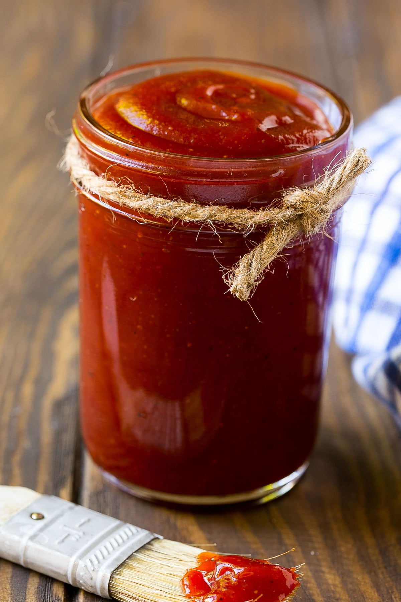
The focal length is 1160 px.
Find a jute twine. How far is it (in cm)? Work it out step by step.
Location: (276, 219)
Endpoints: (71, 176), (329, 217)
Span in pixels = sqrt((329 - 71)^2 + (217 - 176)^2) = 261 px
Actual span ≈ 6.4 cm
Depth = focal length * actual span / span in pixels = 1160 * 6.4 / 261 = 28.4 cm
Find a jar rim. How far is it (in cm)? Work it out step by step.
Location: (193, 158)
Endpoints: (78, 110), (352, 120)
Span in pixels = sqrt((352 - 78)^2 + (120 - 110)^2) = 274 px
Actual span ≈ 7.1 cm
Depth = focal length * actual span / span in pixels = 1160 * 7.1 / 274 = 30.1 cm
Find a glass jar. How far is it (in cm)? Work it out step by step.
Location: (184, 321)
Endpoints: (196, 59), (202, 501)
Span in pixels = sqrt((202 - 196)^2 + (501 - 59)^2) = 442 px
Actual span ≈ 11.7 cm
Depth = focal length * actual span / span in pixels = 1160 * 11.7 / 442 = 30.7 cm
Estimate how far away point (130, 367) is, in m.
0.31
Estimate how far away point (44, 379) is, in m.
0.37
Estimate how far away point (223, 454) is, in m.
0.32
